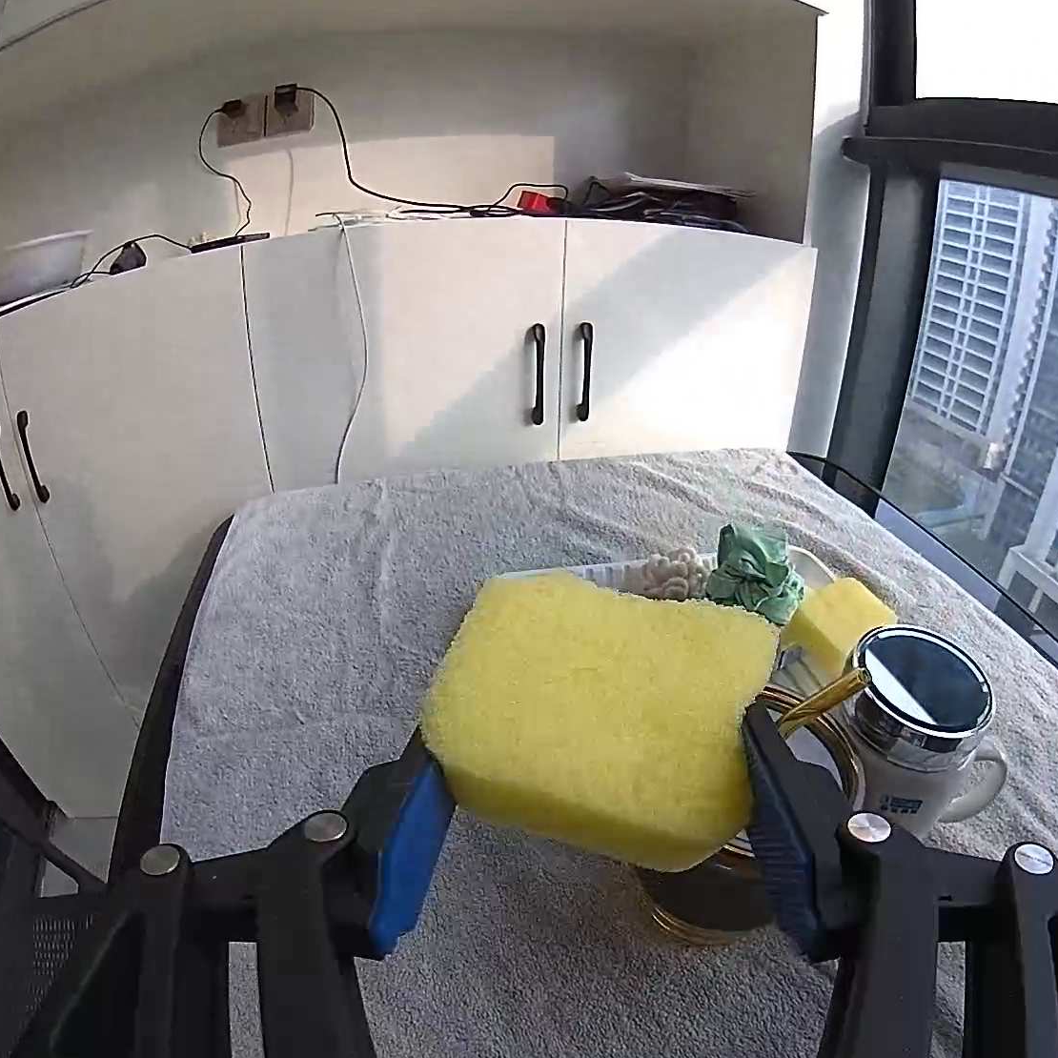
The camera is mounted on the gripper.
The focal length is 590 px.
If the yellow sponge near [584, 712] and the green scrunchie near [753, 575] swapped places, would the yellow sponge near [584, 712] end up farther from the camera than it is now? yes
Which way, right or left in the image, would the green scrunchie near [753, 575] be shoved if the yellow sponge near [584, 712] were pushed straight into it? right
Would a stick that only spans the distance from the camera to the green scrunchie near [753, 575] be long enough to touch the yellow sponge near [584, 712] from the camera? yes
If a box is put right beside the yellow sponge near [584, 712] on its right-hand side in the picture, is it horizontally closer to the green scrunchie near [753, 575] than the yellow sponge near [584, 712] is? yes
